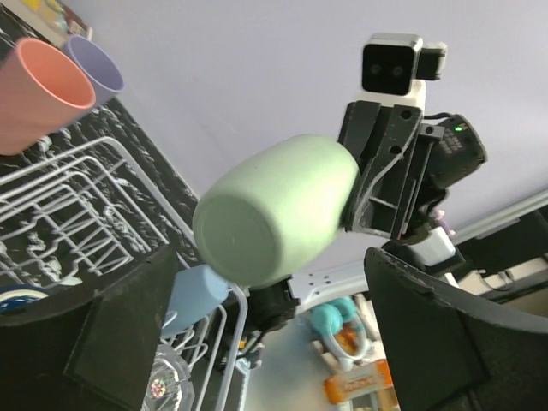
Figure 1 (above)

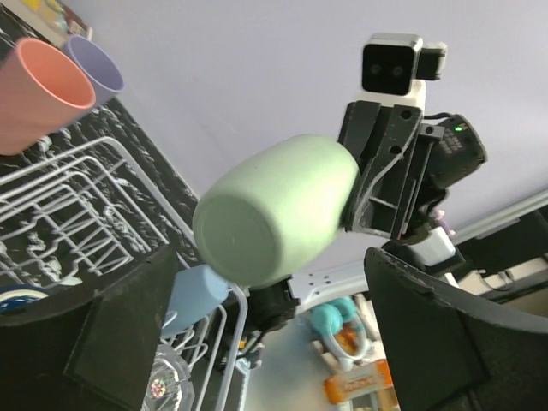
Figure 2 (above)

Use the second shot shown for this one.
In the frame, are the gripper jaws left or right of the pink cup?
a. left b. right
b.
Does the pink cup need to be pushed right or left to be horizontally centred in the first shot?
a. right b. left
a.
